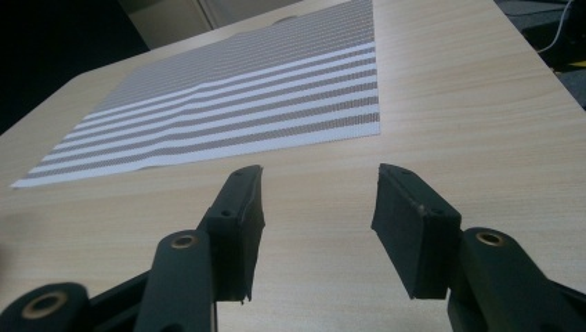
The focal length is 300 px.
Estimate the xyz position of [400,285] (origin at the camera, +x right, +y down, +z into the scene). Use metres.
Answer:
(0.052, 0.058, 0.145)

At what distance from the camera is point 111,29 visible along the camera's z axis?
1.367 m

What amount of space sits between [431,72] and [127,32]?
162.6 cm

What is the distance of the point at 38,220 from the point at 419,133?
36.6 cm

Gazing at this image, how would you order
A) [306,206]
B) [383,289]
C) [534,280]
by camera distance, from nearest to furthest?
[534,280], [383,289], [306,206]

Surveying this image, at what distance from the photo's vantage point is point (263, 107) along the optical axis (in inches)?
11.95

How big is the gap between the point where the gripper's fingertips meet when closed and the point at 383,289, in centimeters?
7.3

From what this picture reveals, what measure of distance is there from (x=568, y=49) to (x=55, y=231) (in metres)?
1.553

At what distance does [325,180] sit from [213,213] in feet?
0.464

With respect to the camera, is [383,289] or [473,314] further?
[383,289]

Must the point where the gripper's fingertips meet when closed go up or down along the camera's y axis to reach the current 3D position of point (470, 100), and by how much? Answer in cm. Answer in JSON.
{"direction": "up", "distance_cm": 5.4}

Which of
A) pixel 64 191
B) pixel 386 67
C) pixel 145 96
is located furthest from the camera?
pixel 145 96

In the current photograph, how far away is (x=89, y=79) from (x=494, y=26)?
0.704m

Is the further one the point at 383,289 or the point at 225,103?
the point at 225,103

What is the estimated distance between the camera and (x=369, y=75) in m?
0.280

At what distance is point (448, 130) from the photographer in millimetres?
202

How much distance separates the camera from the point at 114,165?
326 millimetres

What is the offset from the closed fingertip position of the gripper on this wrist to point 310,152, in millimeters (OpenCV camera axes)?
(5, -17, 121)

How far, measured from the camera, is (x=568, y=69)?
1.087 metres

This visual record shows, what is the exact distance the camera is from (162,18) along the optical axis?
211.6 centimetres

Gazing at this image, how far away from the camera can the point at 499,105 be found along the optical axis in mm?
202

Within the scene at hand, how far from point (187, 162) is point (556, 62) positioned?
4.671 ft

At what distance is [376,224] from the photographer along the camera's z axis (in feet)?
0.351

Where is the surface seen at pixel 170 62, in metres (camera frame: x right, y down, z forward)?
(-0.211, -0.178, 0.518)

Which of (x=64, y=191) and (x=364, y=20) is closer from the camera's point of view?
(x=64, y=191)

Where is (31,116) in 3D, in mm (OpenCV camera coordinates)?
(-502, -94, 573)

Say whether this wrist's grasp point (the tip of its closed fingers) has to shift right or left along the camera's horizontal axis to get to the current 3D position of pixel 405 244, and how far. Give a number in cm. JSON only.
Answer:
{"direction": "right", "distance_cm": 2.2}
